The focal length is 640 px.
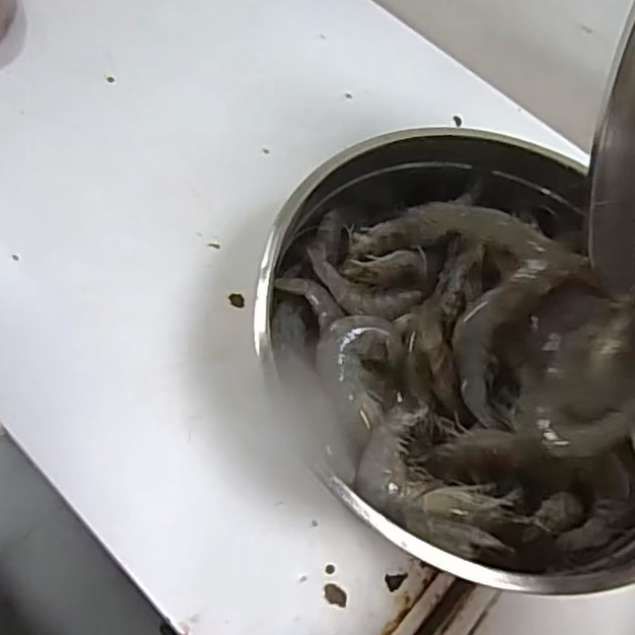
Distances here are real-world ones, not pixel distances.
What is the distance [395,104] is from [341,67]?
3.06 inches

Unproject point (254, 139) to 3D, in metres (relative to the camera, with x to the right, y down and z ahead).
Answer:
(-0.068, -0.187, 0.663)

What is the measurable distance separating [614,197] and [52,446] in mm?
446

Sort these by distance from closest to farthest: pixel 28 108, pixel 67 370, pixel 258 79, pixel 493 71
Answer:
1. pixel 67 370
2. pixel 28 108
3. pixel 258 79
4. pixel 493 71

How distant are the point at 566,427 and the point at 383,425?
112 mm

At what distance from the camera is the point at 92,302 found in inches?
21.40

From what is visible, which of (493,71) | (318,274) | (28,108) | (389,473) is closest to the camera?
(389,473)

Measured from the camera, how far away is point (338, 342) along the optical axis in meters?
0.436

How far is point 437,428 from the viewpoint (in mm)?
431

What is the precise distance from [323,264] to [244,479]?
18.1 centimetres

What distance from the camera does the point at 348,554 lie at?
487 millimetres

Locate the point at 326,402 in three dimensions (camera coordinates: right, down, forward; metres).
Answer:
(0.005, 0.056, 0.430)

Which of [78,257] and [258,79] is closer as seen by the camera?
[78,257]

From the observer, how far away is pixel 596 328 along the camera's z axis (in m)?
0.414

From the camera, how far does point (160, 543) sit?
47.0cm

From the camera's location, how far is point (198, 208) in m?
0.604

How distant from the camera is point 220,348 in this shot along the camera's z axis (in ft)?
1.800

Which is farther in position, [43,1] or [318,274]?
[43,1]

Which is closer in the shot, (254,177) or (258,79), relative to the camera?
(254,177)

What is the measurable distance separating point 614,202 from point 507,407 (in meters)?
0.156

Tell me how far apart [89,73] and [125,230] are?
0.211 meters

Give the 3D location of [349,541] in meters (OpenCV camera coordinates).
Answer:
(0.023, 0.170, 0.492)

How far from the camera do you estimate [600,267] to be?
453mm
